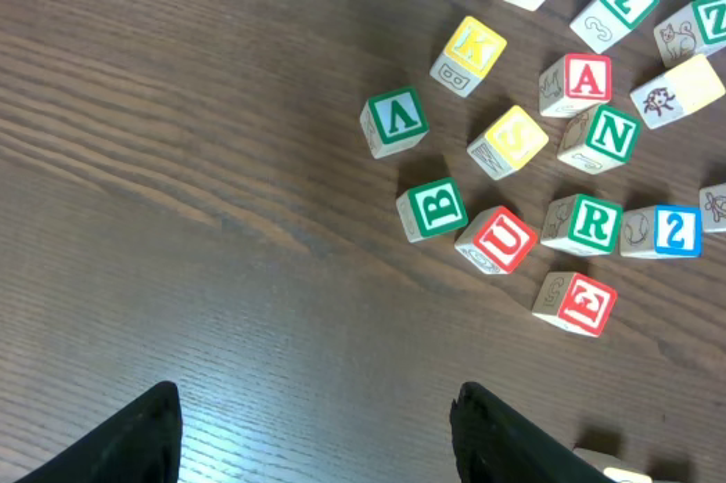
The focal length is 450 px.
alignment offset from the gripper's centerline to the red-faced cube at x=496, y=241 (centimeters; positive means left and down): (-10.8, 4.0)
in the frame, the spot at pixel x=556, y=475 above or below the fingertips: below
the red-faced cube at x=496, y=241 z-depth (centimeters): 26.4
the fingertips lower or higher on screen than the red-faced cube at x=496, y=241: lower
